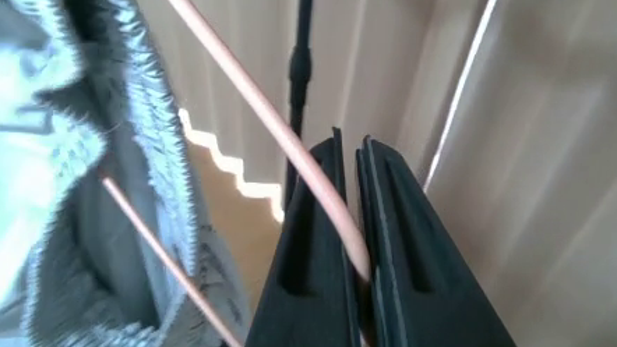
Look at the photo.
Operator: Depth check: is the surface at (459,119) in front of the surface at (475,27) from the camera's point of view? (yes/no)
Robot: no
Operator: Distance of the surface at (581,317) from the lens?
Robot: about 77.6 cm
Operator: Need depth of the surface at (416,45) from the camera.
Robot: about 70.8 cm
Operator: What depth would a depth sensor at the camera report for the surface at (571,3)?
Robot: about 54.7 cm
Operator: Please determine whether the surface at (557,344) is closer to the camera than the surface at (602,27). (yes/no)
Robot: no
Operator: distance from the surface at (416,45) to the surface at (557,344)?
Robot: about 62.1 cm
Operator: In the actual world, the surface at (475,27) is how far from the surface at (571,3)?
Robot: about 12.4 cm
